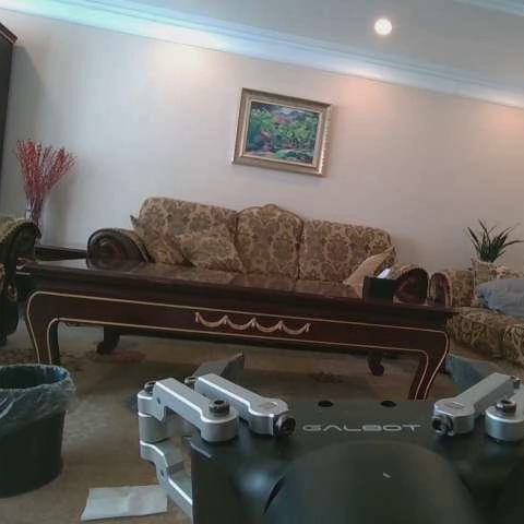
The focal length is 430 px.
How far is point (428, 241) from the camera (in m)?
4.078
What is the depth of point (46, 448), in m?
1.084
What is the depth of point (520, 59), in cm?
368.3
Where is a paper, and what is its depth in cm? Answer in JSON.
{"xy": [122, 501], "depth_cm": 106.8}
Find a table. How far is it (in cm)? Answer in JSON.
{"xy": [234, 312], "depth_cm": 171.9}
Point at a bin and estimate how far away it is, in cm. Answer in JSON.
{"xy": [21, 426], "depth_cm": 103.1}
